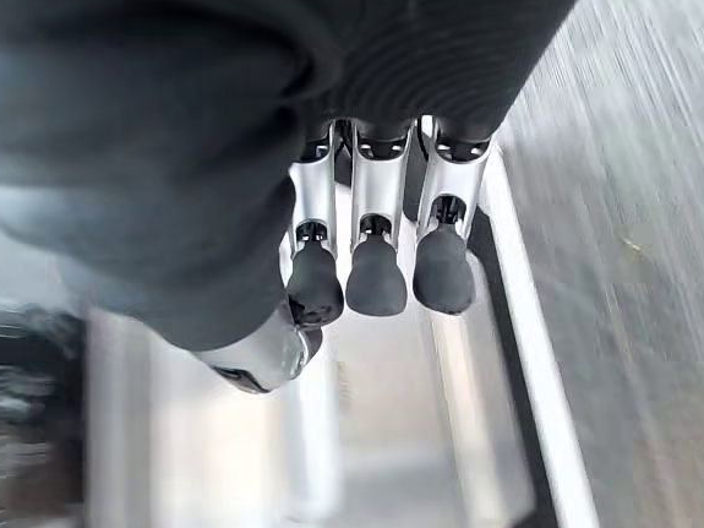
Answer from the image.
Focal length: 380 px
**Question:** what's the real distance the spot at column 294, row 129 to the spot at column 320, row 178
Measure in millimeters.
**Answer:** My estimate is 62 mm.

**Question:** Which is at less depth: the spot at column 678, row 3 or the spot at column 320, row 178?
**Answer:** It's the spot at column 320, row 178.

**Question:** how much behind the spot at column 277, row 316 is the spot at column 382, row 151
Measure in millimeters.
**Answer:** My estimate is 34 mm.

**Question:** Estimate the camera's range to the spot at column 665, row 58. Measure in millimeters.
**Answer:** Around 562 mm.

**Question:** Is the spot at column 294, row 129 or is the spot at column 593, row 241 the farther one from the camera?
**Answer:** The spot at column 593, row 241, I'd say.

